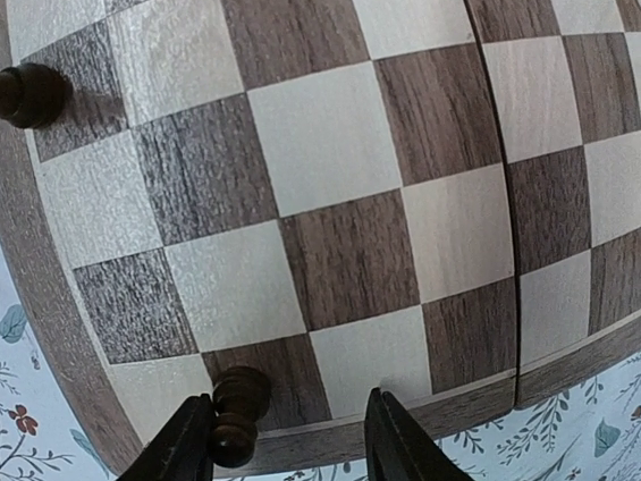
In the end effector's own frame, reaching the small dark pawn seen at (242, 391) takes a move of 1.2 centimeters to the left, 0.7 centimeters up and 0.1 centimeters forward.
